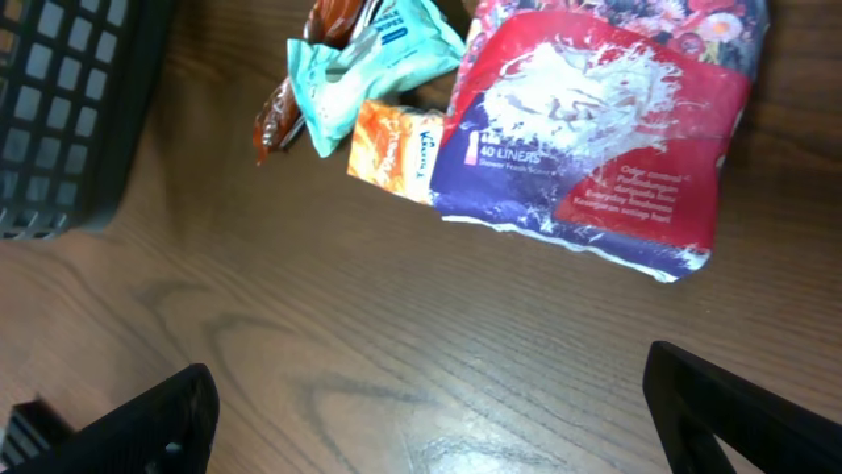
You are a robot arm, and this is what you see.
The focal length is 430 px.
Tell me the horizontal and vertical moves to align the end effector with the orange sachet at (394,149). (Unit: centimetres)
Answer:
Left 1.5 cm, up 1.1 cm.
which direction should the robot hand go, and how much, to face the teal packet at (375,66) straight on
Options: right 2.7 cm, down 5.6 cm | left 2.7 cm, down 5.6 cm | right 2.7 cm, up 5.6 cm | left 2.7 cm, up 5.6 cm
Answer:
left 2.7 cm, up 5.6 cm
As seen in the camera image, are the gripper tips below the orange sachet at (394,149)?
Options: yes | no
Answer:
yes
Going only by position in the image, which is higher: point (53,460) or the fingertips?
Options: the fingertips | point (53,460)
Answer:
the fingertips
